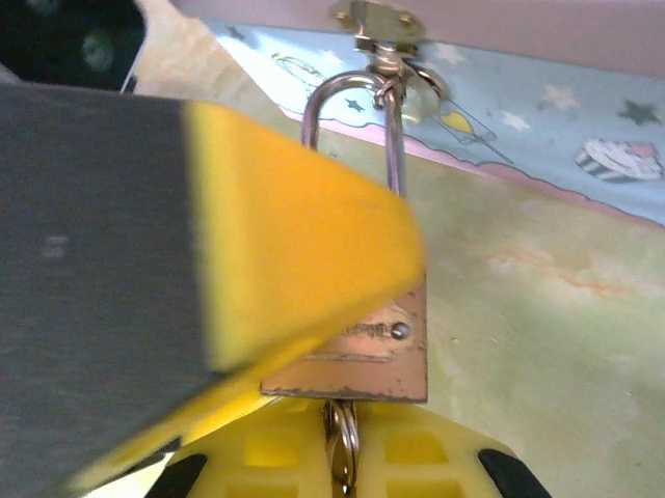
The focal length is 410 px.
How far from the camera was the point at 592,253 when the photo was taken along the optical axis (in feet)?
0.359

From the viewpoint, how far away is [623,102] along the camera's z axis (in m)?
0.072

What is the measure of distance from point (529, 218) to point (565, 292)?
2.4 cm

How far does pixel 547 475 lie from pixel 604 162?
0.252 ft

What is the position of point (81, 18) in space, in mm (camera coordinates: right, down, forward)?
(-63, -57, 99)

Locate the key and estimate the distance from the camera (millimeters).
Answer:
(342, 441), 69 millimeters

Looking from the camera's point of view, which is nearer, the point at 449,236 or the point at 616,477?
the point at 616,477

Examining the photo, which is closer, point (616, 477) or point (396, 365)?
point (396, 365)

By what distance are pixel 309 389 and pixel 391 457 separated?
0.060 feet

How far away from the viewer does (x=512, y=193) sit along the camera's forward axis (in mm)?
124

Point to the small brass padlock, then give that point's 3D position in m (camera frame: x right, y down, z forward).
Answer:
(387, 351), at (0.009, 0.017, 0.068)

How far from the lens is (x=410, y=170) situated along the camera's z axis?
0.468ft

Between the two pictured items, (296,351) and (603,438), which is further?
(603,438)

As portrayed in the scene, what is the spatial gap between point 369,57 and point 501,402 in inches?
3.73

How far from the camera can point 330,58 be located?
0.109 m

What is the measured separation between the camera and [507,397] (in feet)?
0.354

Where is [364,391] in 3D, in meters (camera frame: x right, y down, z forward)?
(0.005, 0.023, 0.066)

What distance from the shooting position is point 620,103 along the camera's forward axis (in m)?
0.072

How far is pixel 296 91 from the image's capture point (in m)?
0.145
